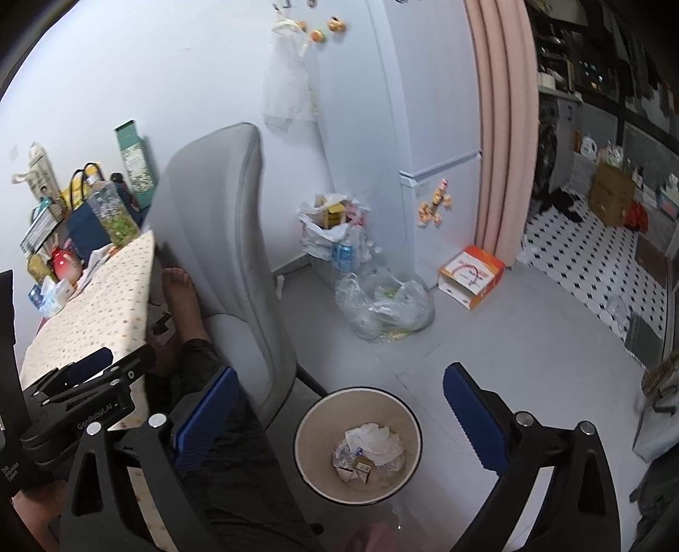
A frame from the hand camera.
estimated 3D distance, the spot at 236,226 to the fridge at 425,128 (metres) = 0.649
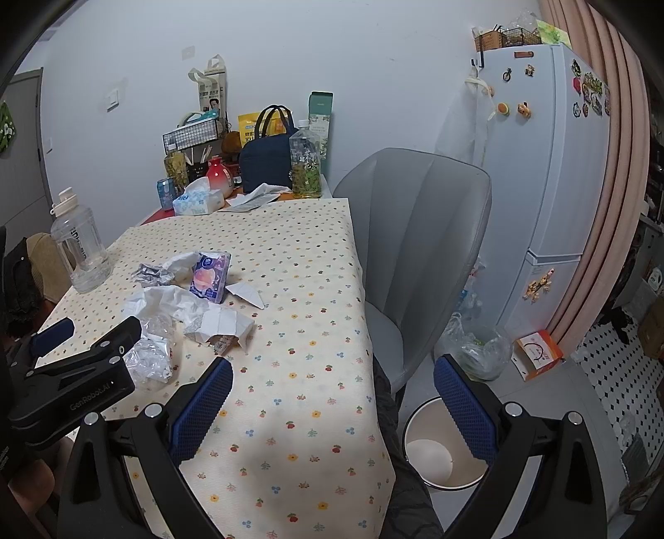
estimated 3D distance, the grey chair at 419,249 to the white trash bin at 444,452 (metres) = 0.596
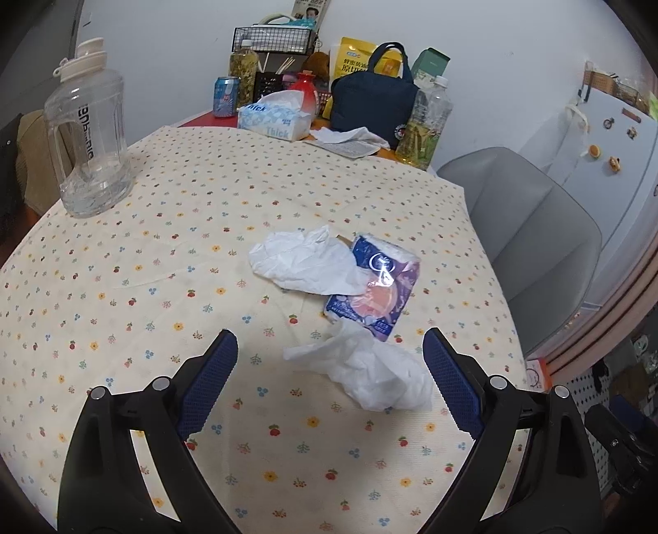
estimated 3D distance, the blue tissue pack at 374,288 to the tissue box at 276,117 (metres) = 0.413
